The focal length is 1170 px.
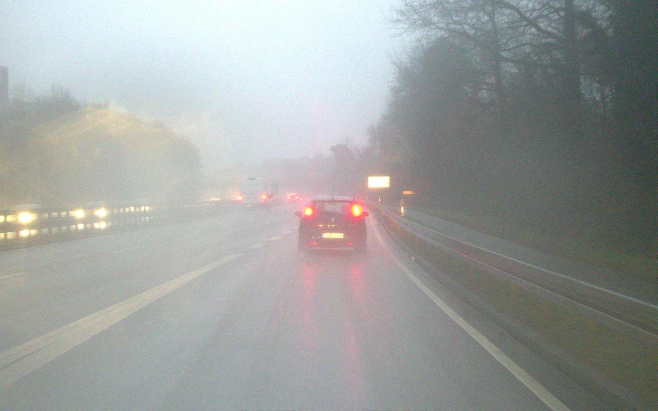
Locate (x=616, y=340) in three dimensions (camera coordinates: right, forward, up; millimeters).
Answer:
(2764, 11217, -1321)

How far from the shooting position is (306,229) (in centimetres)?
2716

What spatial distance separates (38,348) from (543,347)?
4.91 meters

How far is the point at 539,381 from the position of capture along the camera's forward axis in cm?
962

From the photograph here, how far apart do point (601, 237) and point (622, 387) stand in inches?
1030

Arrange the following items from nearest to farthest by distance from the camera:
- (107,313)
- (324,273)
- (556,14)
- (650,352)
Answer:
(650,352), (107,313), (324,273), (556,14)

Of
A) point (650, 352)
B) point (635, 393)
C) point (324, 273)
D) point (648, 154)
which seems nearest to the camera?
point (635, 393)

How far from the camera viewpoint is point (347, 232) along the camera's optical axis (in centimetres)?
2726

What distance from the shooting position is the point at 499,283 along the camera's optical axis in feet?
59.6

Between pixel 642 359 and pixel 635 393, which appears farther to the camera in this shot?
pixel 642 359

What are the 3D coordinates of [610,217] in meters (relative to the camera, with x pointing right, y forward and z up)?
(8.04, 33.33, -0.45)

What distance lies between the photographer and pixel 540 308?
14623 millimetres

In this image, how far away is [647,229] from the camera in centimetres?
3203

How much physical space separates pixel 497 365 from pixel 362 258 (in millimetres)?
16363

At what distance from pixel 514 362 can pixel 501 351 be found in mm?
780

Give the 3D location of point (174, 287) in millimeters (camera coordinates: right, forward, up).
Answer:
(-2370, 18293, -1332)

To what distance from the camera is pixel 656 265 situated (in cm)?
2420

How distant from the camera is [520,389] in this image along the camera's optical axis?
31.0ft

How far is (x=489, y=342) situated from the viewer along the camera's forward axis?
478 inches

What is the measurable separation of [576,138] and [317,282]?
2773 cm

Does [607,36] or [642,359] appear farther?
[607,36]

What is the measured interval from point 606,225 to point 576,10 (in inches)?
439

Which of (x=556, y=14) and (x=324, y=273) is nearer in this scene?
(x=324, y=273)
